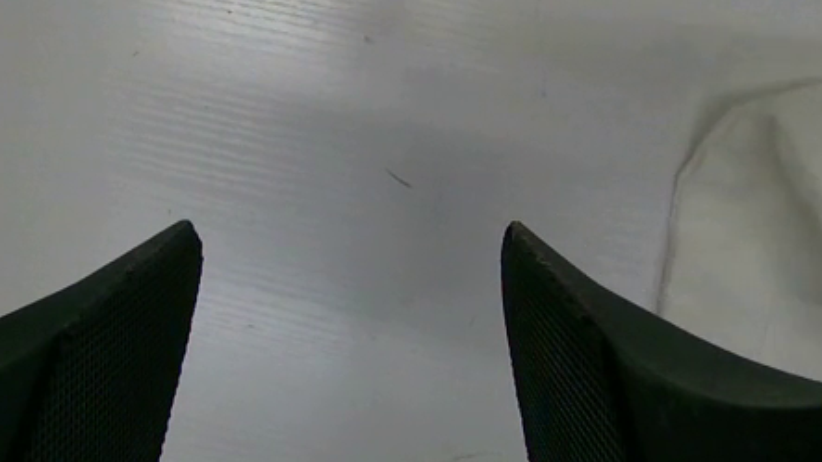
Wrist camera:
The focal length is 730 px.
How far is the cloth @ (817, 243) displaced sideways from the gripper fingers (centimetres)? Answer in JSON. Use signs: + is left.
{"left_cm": -18.9}

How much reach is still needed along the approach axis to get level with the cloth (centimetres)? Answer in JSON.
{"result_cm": 8.0}

